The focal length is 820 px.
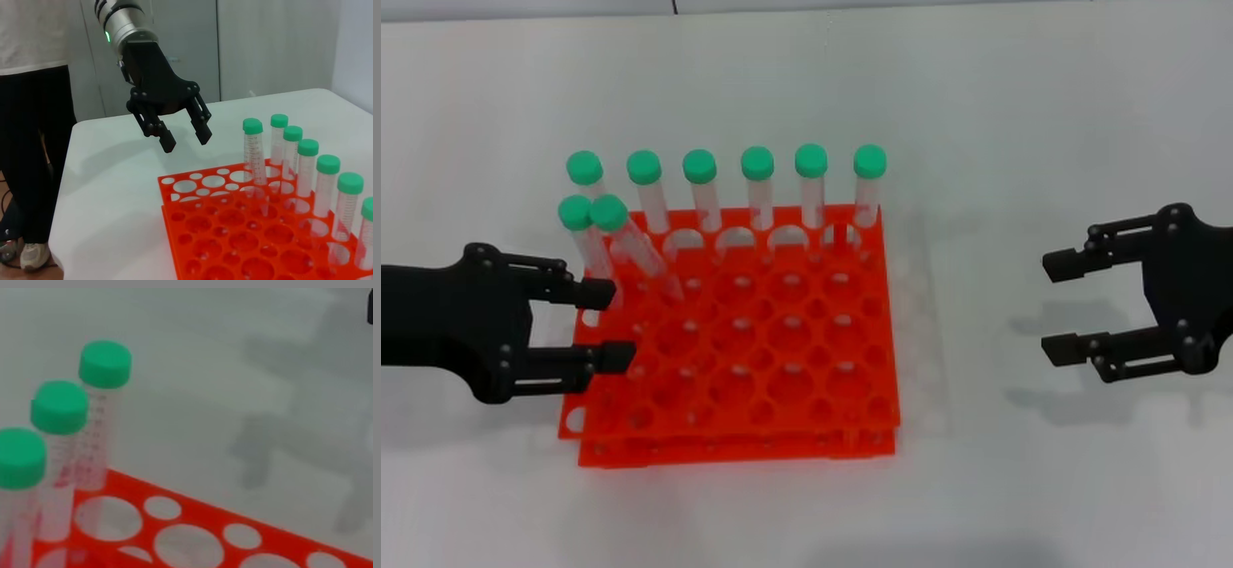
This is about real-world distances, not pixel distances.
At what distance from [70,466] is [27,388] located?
0.690ft

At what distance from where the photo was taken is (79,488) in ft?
1.161

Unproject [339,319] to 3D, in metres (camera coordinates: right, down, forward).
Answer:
(0.123, -0.088, 0.665)

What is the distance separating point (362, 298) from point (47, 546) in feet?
1.510

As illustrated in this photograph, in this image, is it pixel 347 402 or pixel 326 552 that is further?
pixel 347 402

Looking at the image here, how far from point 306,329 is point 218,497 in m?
0.231

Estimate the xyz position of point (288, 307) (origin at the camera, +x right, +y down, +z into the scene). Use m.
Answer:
(0.083, -0.098, 0.668)

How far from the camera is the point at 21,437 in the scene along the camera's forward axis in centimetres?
27.2

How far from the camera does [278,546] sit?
35.1cm

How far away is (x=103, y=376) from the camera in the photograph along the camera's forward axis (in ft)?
1.057

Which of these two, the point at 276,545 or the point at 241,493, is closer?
the point at 276,545

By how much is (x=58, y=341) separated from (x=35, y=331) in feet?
0.063

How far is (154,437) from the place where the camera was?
49.0cm

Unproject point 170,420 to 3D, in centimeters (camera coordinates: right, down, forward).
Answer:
(-1.0, -0.5, 50.7)

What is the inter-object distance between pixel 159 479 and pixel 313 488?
0.293ft

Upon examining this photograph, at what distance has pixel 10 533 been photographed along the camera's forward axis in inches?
11.06

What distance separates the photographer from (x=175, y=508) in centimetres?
38.4

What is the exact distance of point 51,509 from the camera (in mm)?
319

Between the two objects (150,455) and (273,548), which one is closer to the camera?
(273,548)

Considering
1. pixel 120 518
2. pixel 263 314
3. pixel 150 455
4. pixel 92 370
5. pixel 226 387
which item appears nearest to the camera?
pixel 92 370

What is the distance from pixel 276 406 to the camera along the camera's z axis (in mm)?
543

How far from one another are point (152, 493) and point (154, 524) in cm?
2.2

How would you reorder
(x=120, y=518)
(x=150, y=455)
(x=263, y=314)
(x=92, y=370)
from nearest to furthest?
(x=92, y=370), (x=120, y=518), (x=150, y=455), (x=263, y=314)
